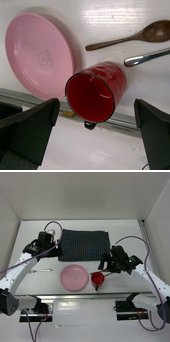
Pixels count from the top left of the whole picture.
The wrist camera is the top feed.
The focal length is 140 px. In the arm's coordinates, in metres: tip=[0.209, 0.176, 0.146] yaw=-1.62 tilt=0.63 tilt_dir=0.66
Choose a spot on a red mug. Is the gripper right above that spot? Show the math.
Red mug: pixel (95, 92)
Spot straight below the gripper: (129, 68)
Error right in the picture ≈ -0.063 m
Error up in the picture ≈ -0.057 m
Picture right, in the arm's axes = (cos(yaw), sin(yaw)) = (cos(-1.62), sin(-1.62)) = (-0.049, -0.999)
Picture up, in the arm's axes = (-sin(yaw), cos(yaw)) = (0.999, -0.049)
Move = error right · picture right + error up · picture up = -0.063 · (-0.049, -0.999) + (-0.057) · (0.999, -0.049) = (-0.054, 0.066) m
Target = tip + move = (0.209, 0.176) + (-0.054, 0.066) = (0.155, 0.242) m
Length of the move = √((-0.054)² + 0.066²) = 0.085 m
Lined up (within 0.02 m)? 0.085 ≥ 0.02, so no
